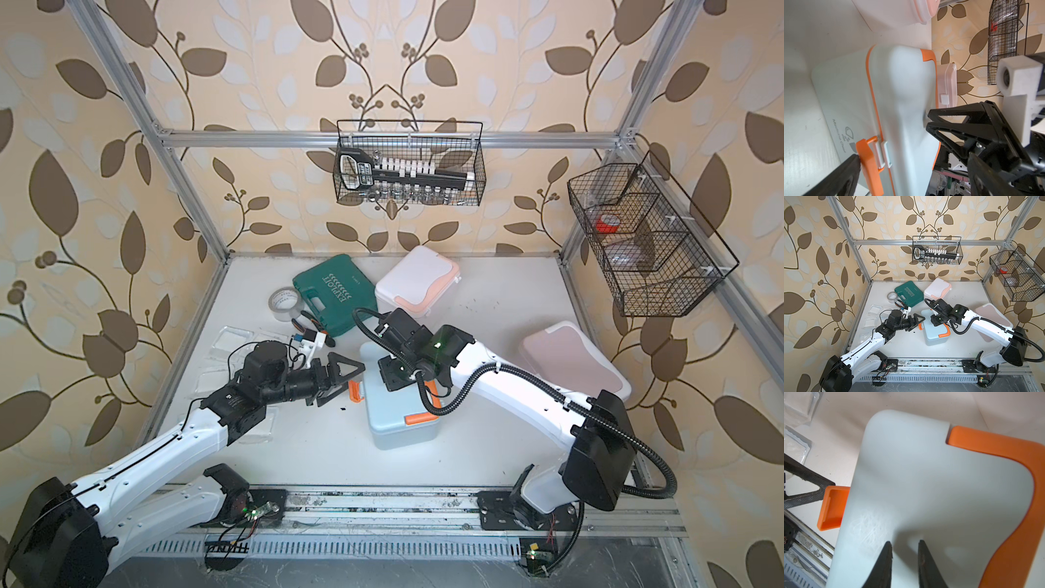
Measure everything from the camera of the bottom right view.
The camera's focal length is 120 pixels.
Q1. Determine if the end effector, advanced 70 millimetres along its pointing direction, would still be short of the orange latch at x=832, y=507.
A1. No.

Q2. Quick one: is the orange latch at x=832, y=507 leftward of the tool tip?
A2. Yes.

